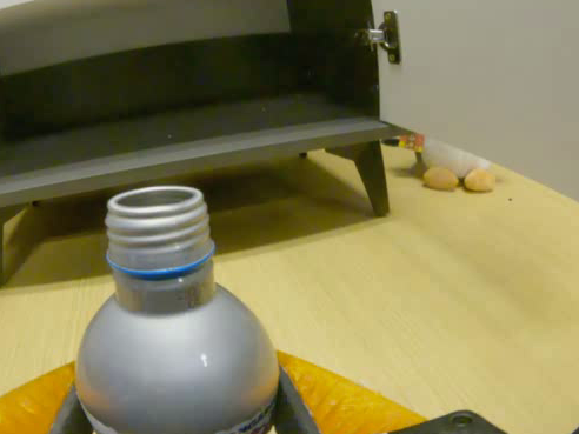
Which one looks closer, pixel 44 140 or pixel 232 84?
pixel 44 140

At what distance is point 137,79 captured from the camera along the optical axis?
477mm

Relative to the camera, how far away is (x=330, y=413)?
4.01 inches

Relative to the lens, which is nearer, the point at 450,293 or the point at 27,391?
the point at 27,391

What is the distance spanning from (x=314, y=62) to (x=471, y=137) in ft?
0.954

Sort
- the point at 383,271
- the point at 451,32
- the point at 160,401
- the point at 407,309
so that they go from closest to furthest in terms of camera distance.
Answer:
the point at 160,401, the point at 451,32, the point at 407,309, the point at 383,271

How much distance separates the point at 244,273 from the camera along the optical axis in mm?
352

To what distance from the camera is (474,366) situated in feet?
0.789

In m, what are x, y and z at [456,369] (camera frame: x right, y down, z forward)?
(0.132, 0.126, 0.240)

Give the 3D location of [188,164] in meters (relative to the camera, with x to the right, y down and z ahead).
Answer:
(-0.083, -0.050, 0.302)

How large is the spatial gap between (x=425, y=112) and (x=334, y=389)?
27.7 centimetres

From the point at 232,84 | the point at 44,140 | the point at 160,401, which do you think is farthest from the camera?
the point at 232,84

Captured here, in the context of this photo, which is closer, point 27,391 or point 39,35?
point 27,391

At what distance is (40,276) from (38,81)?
0.325 metres

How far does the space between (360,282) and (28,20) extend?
463 millimetres

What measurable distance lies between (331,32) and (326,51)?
0.104 ft

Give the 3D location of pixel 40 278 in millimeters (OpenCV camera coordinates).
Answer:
(-260, 80, 333)

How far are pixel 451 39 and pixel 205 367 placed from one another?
11.85 inches

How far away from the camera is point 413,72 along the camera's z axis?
1.002 ft

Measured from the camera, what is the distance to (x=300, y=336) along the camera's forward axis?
0.279m

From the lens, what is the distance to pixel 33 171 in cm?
29.8

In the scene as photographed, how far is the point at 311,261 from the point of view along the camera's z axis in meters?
0.366

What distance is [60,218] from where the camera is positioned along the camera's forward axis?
45.3cm
